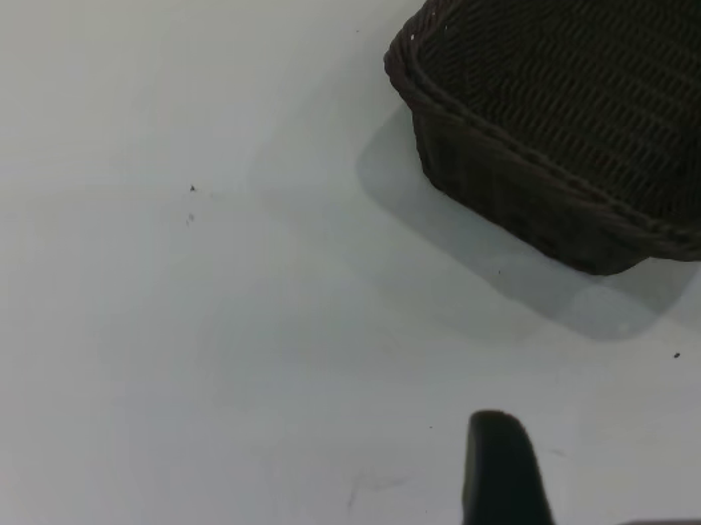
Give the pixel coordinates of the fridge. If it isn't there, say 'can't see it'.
can't see it

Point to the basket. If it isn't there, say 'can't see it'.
(x=514, y=201)

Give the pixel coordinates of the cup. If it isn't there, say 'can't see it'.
can't see it

